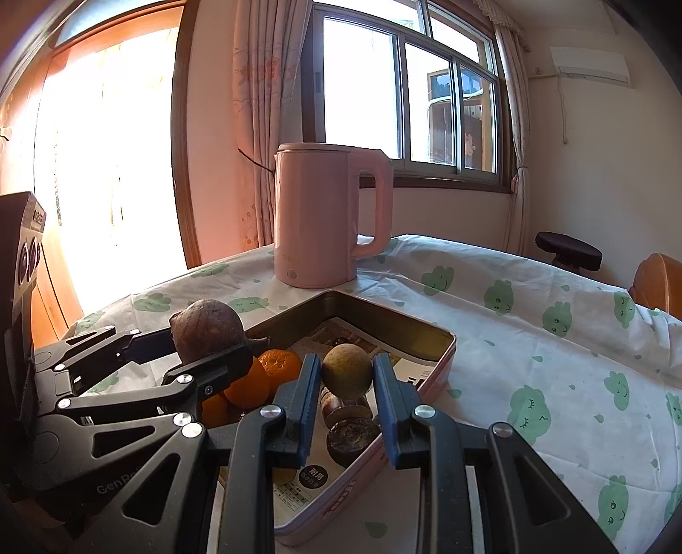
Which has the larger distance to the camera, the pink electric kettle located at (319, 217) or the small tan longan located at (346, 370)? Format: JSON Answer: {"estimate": "pink electric kettle"}
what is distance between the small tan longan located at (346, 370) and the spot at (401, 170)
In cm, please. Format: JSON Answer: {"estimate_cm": 144}
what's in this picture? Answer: Black robot grippers are holding round fruit-like items over an open rectangular tin on a cloth-covered table, with a pink kettle behind it.
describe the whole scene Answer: A table with a white cloth printed with green smiling cloud shapes holds an open tin with orange fruit and dark round items in it, and a pink kettle stands behind. Black gripper arms reach in from the left and the bottom, each with a round item at its jaws. The room behind has a bright doorway, a window with pink curtains and a wall-mounted air conditioner.
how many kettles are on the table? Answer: There is one kettle on the table.
